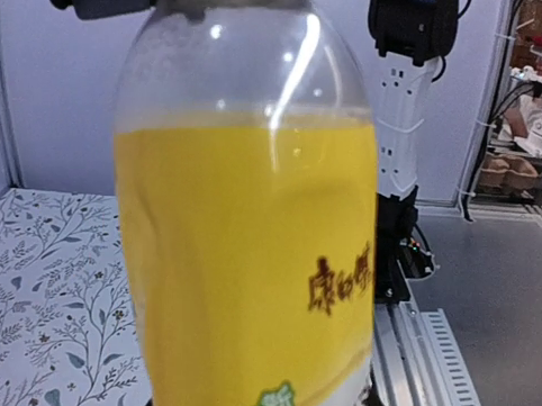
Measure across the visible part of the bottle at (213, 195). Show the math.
Actual span: about 3.5 cm
Edge pixels: (118, 195), (375, 195)
Apparent span = 375 - 118 = 257 px
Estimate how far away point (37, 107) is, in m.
0.711
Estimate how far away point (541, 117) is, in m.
1.109
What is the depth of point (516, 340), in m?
0.445
